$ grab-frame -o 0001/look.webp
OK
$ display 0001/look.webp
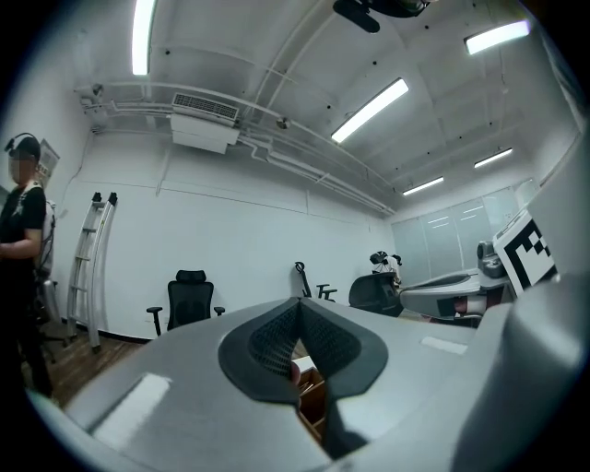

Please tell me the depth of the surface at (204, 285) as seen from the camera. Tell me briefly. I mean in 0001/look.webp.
The camera is 459 cm from the surface at (204, 285).
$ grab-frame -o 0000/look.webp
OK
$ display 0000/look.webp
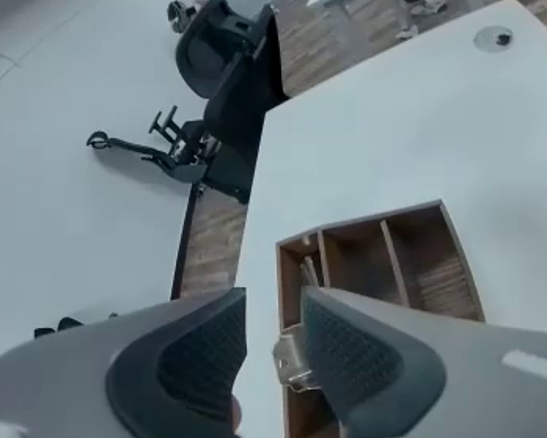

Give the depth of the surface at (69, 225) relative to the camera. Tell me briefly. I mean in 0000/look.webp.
I'd estimate 481 cm.
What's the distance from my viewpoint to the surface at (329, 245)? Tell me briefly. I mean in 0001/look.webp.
Around 949 cm.
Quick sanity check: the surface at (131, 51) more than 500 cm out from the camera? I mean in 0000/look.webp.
Yes.
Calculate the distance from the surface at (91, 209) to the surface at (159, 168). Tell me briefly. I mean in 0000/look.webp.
Just about 250 cm.
